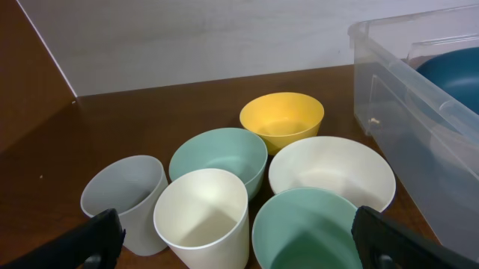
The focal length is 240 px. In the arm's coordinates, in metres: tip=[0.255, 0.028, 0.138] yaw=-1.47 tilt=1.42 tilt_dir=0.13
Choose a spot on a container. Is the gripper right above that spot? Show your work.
Container: pixel (421, 125)
Spot straight below the gripper: below the image
Offset right in the image ≈ 0.148 m
Offset up in the image ≈ 0.116 m
Image right, in the arm's axes = (cos(yaw), sin(yaw)) = (cos(-1.47), sin(-1.47)) = (0.101, -0.995)
Image up, in the arm's axes = (-sin(yaw), cos(yaw)) = (0.995, 0.101)
Move = offset right × image right + offset up × image up = 0.148 × (0.101, -0.995) + 0.116 × (0.995, 0.101) = (0.130, -0.136) m
New position = tip + move = (0.255, 0.028) + (0.130, -0.136) = (0.385, -0.108) m
Distance to move = √(0.130² + (-0.136)²) = 0.188 m
Lined up (within 0.02 m)? 0.188 ≥ 0.02, so no
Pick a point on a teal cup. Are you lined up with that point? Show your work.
Teal cup: pixel (304, 217)
Spot straight below the gripper: below the image
Offset right in the image ≈ 0.039 m
Offset up in the image ≈ 0.067 m
Image right, in the arm's axes = (cos(yaw), sin(yaw)) = (cos(-1.47), sin(-1.47)) = (0.101, -0.995)
Image up, in the arm's axes = (-sin(yaw), cos(yaw)) = (0.995, 0.101)
Move = offset right × image right + offset up × image up = 0.039 × (0.101, -0.995) + 0.067 × (0.995, 0.101) = (0.071, -0.032) m
New position = tip + move = (0.255, 0.028) + (0.071, -0.032) = (0.326, -0.004) m
Distance to move = √(0.071² + (-0.032)²) = 0.078 m
Lined up (within 0.02 m)? 0.078 ≥ 0.02, so no
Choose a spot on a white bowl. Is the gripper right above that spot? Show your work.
White bowl: pixel (328, 163)
Spot straight below the gripper: below the image
Offset right in the image ≈ 0.087 m
Offset up in the image ≈ 0.164 m
Image right, in the arm's axes = (cos(yaw), sin(yaw)) = (cos(-1.47), sin(-1.47)) = (0.101, -0.995)
Image up, in the arm's axes = (-sin(yaw), cos(yaw)) = (0.995, 0.101)
Move = offset right × image right + offset up × image up = 0.087 × (0.101, -0.995) + 0.164 × (0.995, 0.101) = (0.172, -0.070) m
New position = tip + move = (0.255, 0.028) + (0.172, -0.070) = (0.427, -0.042) m
Distance to move = √(0.172² + (-0.070)²) = 0.186 m
Lined up (within 0.02 m)? 0.186 ≥ 0.02, so no
